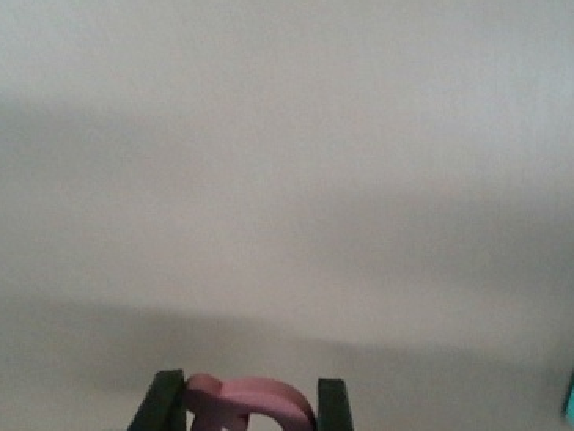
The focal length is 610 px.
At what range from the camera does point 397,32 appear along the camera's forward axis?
0.204 meters

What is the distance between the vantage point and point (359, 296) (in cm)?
22.1

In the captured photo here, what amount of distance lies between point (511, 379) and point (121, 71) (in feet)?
0.587

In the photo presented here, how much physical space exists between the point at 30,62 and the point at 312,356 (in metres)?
0.142

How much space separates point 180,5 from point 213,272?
9.2 centimetres

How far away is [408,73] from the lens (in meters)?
0.207

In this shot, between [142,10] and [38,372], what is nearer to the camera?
[142,10]

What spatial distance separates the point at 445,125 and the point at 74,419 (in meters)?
0.172

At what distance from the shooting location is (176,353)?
0.732 feet

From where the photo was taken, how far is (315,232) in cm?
21.6

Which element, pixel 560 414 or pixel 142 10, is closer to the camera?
pixel 142 10

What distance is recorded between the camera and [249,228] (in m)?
0.215

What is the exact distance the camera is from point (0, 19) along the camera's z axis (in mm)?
201

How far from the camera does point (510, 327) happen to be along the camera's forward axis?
0.224m

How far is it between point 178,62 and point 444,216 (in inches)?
4.20

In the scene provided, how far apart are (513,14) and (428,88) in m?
0.038

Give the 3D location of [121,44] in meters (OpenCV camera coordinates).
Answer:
(-0.056, -0.057, 0.203)

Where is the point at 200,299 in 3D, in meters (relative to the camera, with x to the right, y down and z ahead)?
(-0.031, 0.030, 0.220)

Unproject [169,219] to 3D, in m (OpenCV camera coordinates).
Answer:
(-0.041, 0.001, 0.214)

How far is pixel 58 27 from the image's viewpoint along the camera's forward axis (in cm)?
20.2

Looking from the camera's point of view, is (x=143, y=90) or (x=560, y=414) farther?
(x=560, y=414)
